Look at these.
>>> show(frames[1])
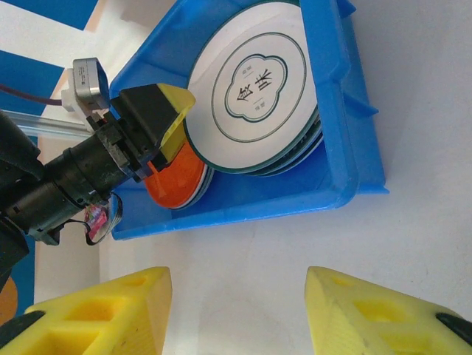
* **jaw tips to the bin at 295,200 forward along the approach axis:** 88 millimetres.
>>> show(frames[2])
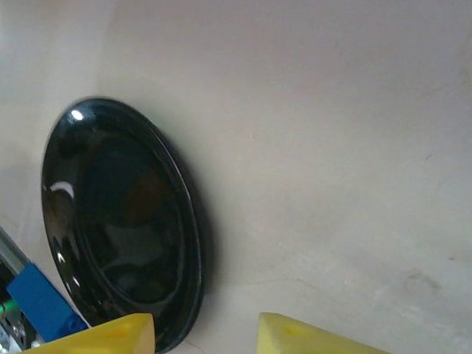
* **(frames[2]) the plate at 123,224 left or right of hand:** Left.
